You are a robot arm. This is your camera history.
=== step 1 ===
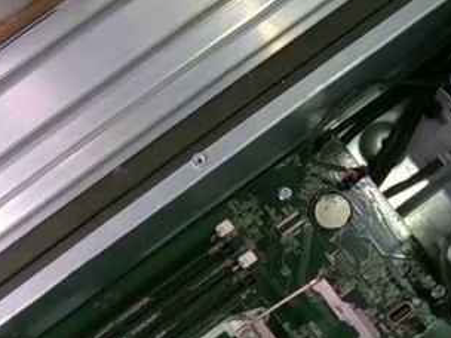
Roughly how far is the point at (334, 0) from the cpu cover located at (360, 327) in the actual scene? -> Straight-line distance, the point at (334, 0) to the cpu cover located at (360, 327): 20 centimeters.
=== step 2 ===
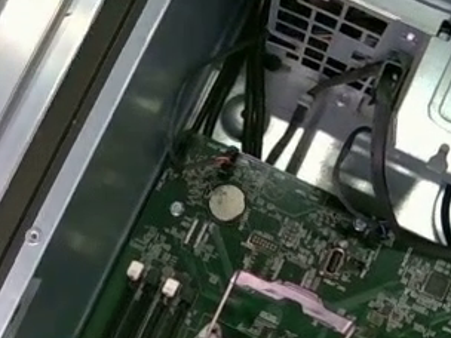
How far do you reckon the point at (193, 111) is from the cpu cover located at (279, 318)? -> A straight line from the point at (193, 111) to the cpu cover located at (279, 318) would be 13 centimeters long.
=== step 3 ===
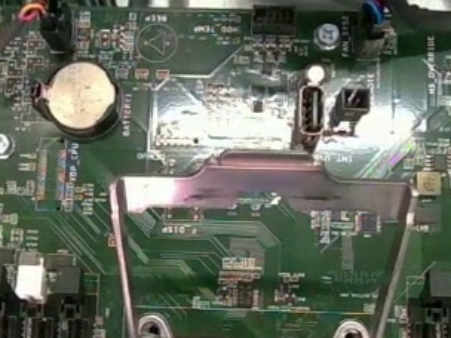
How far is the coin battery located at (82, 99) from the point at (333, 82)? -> The distance from the coin battery located at (82, 99) to the point at (333, 82) is 7 centimeters.
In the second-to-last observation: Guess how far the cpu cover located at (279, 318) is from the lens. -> The cpu cover located at (279, 318) has a depth from the camera of 31 centimeters.
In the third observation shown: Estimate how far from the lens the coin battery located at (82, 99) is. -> The range from the camera to the coin battery located at (82, 99) is 17 centimeters.
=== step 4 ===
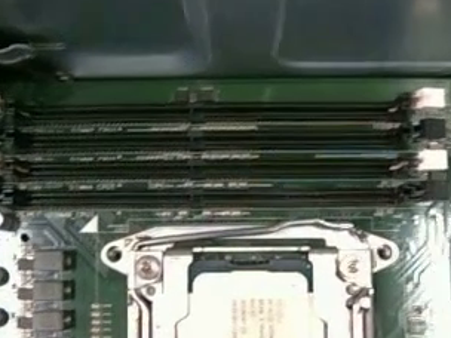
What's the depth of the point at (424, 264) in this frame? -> From the lens, the point at (424, 264) is about 20 centimeters away.
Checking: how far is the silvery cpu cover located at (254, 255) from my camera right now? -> Relative to the camera, the silvery cpu cover located at (254, 255) sits at a depth of 20 centimeters.
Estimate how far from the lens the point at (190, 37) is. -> In this image, the depth of the point at (190, 37) is roughly 19 centimeters.
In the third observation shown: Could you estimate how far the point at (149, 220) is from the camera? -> The depth of the point at (149, 220) is 17 centimeters.
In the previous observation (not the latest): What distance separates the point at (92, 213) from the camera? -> The point at (92, 213) appears at a camera distance of 17 centimeters.
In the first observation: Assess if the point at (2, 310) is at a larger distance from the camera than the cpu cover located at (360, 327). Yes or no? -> no
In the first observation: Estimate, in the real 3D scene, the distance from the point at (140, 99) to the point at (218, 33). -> The distance from the point at (140, 99) to the point at (218, 33) is 6 centimeters.
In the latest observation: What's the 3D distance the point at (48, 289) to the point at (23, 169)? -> The distance of the point at (48, 289) from the point at (23, 169) is about 4 centimeters.
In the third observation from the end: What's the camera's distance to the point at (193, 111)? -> Measured from the camera, the point at (193, 111) is 35 centimeters away.
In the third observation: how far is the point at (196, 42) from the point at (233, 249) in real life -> The distance of the point at (233, 249) from the point at (196, 42) is about 6 centimeters.
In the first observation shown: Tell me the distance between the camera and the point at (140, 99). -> From the lens, the point at (140, 99) is about 36 centimeters away.
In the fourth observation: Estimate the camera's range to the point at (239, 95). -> The point at (239, 95) lies at roughly 22 centimeters from the camera.
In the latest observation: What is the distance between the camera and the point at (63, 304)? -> Seen from the camera, the point at (63, 304) lies at a depth of 20 centimeters.
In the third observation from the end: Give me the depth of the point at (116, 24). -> The camera is separated from the point at (116, 24) by 19 centimeters.
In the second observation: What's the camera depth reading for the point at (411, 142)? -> From where the picture was taken, the point at (411, 142) is about 25 centimeters away.
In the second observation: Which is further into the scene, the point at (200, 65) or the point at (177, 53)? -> Between the point at (200, 65) and the point at (177, 53), the more distant from the lens is the point at (200, 65).
